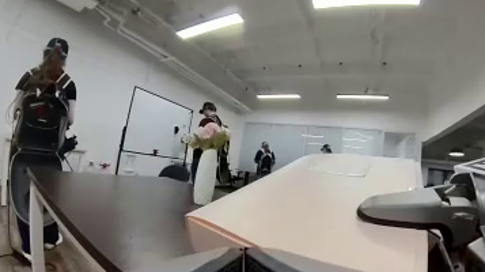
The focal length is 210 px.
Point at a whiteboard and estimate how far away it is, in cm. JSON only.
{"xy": [155, 117], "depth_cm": 294.1}
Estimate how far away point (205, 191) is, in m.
0.73
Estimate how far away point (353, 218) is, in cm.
19.0
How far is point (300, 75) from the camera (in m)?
5.39
